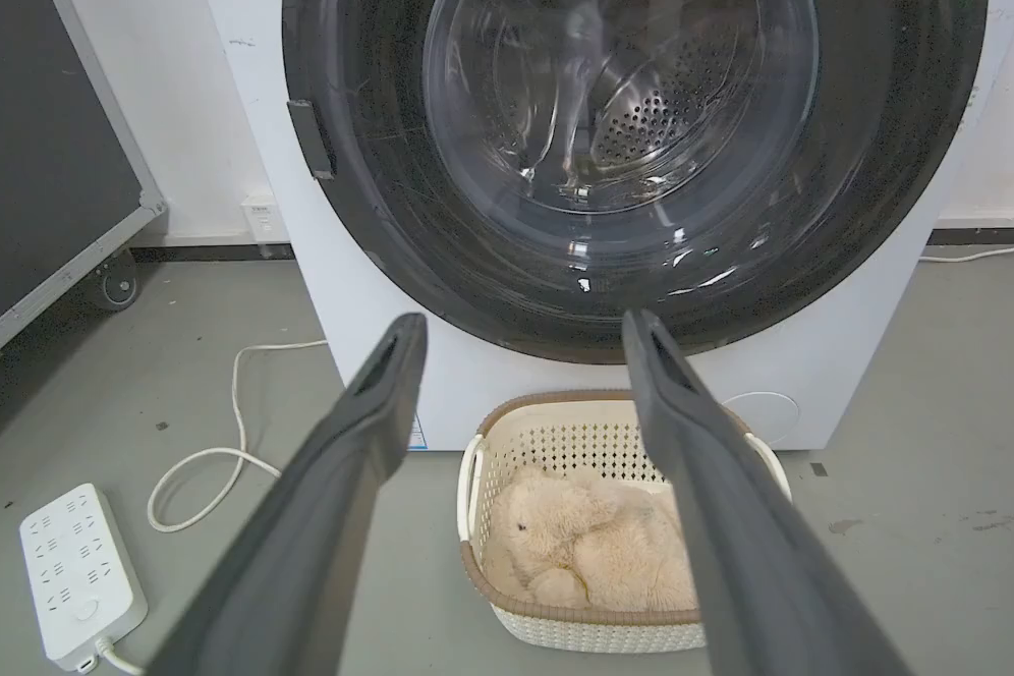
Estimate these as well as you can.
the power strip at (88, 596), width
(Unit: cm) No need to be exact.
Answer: 11 centimeters
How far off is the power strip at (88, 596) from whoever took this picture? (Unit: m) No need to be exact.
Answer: 0.54 meters
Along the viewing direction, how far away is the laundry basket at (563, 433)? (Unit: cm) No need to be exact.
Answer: 60 centimeters
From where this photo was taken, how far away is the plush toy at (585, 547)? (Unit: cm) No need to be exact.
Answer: 48 centimeters
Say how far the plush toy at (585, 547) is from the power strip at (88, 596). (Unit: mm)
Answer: 571 millimeters
